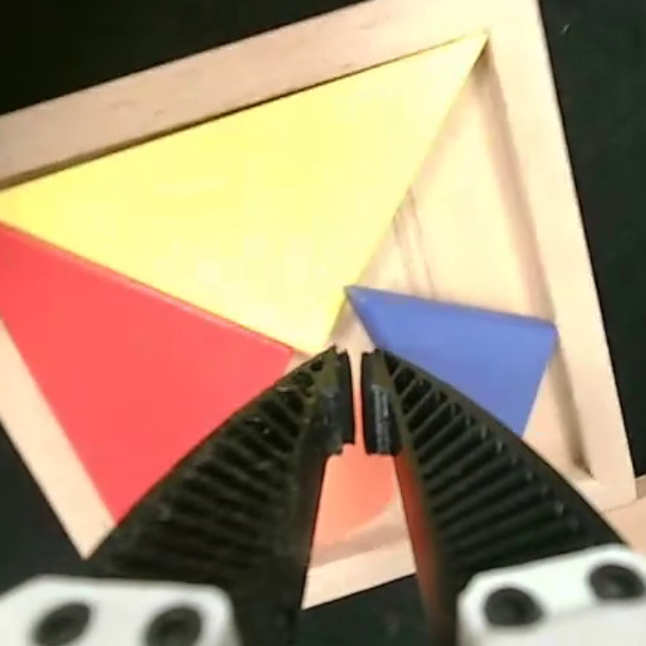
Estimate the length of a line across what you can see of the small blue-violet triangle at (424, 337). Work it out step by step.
Real size ≈ 4.4 cm
Endpoints: (353, 311), (541, 381)
Size in the image = sqrt((541 - 353)^2 + (381 - 311)^2) = 201 px
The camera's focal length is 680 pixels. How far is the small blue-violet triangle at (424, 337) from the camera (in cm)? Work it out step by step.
Depth = focal length * real size / size in the image = 680 * 4.4 / 201 = 14.9 cm
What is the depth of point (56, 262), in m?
0.13
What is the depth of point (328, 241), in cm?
13.5
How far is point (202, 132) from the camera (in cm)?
12.6
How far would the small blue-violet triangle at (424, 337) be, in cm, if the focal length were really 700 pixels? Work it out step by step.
Depth = focal length * real size / size in the image = 700 * 4.4 / 201 = 15.3 cm
